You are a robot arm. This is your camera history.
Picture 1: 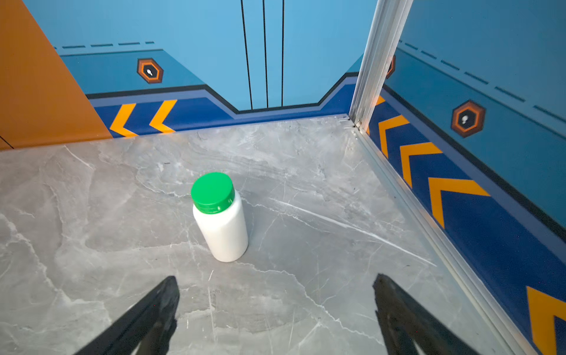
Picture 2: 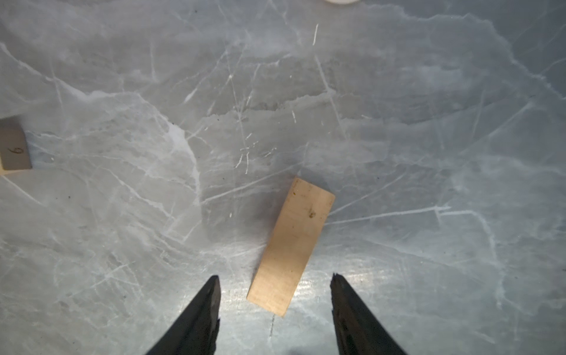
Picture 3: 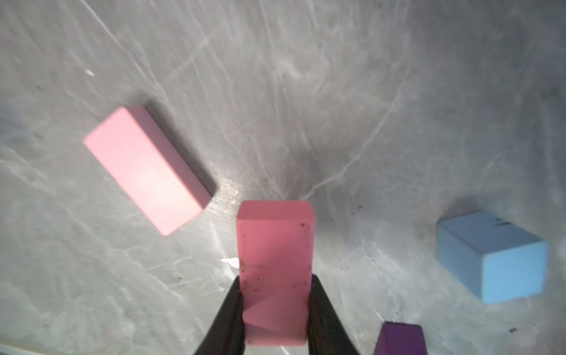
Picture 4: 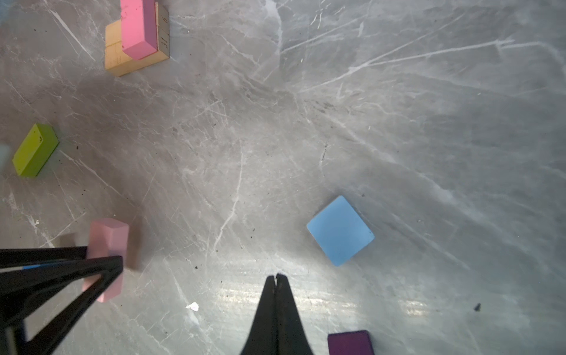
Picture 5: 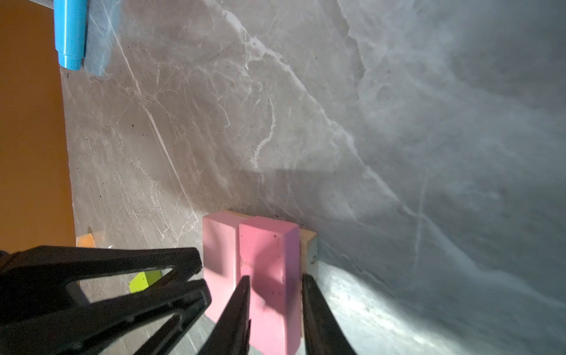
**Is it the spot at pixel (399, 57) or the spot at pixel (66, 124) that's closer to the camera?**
spot at pixel (399, 57)

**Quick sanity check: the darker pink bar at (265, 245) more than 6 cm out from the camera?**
yes

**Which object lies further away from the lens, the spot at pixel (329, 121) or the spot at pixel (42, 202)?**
spot at pixel (42, 202)

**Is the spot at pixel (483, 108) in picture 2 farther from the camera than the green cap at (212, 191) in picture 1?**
no

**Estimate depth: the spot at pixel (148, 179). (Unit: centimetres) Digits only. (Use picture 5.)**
22.3

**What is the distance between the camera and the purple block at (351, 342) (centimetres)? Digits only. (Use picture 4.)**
13.7

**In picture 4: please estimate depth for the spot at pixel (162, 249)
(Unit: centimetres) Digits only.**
19.4

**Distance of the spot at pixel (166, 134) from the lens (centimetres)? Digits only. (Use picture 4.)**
20.4

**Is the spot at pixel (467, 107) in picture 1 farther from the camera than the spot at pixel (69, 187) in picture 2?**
yes

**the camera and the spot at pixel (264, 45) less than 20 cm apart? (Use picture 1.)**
no

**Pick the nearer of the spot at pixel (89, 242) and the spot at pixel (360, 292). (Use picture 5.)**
spot at pixel (360, 292)

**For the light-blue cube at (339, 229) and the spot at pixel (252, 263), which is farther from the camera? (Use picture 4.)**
spot at pixel (252, 263)

